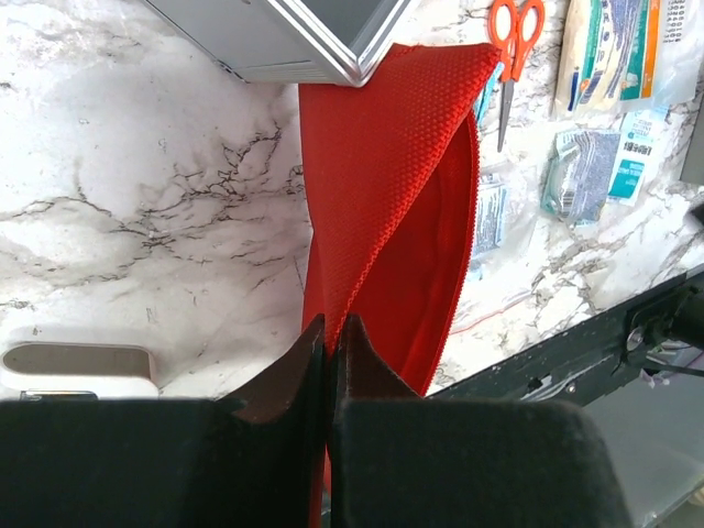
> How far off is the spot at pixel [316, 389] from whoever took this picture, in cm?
About 8.2 cm
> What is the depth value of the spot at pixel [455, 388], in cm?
About 36.7 cm
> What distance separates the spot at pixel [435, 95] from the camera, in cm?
About 9.6 cm
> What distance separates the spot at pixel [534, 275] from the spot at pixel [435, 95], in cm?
About 29.9 cm
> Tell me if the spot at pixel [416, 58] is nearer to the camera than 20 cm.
Yes
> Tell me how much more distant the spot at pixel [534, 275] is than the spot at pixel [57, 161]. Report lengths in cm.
About 18.1 cm
